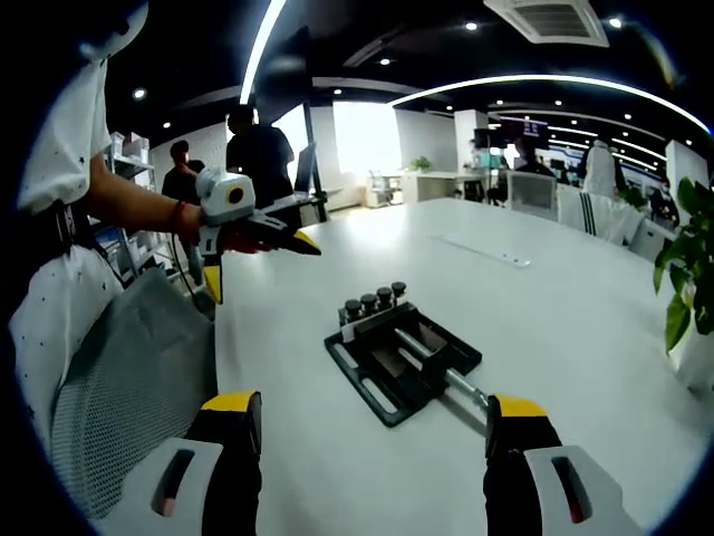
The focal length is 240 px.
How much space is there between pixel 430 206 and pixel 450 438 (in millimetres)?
1061

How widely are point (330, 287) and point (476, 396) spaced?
12.99 inches

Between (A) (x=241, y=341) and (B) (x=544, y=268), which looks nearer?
(A) (x=241, y=341)

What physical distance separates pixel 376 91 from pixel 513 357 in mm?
5795

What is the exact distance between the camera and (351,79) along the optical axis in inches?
122.69

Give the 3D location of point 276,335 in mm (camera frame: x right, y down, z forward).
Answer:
(-138, 78, 328)

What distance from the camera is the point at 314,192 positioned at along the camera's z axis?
1066 mm

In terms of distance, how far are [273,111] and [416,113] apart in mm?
5396

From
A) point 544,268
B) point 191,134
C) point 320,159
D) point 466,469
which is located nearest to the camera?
point 466,469

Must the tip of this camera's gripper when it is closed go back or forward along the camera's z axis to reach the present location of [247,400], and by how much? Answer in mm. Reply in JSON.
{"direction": "back", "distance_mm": 47}

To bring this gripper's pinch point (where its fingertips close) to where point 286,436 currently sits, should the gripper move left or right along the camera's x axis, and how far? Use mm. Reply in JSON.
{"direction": "left", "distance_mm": 84}

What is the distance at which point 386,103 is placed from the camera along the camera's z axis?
4.381 m

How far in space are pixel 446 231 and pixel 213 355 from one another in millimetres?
685

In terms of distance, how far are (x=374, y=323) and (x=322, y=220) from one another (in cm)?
96.0

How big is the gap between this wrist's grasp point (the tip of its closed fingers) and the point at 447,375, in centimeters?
9.9

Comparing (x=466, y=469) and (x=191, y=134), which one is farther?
(x=191, y=134)

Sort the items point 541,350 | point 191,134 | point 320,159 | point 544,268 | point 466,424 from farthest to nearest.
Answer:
point 320,159 → point 191,134 → point 544,268 → point 541,350 → point 466,424

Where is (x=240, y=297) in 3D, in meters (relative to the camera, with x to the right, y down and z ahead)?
(-0.268, 0.030, 0.444)

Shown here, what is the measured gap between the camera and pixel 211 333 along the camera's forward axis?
0.355m

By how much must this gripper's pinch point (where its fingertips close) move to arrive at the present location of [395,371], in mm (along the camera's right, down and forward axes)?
(23, 25, 97)

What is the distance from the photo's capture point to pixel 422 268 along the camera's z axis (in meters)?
0.482

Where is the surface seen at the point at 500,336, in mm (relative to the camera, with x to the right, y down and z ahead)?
(177, 71, 278)

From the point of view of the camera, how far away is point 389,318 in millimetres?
267

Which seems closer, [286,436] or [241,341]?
[286,436]

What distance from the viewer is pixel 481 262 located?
48.1cm

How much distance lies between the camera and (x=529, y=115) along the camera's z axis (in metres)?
3.769

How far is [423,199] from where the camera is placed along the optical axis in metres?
3.998
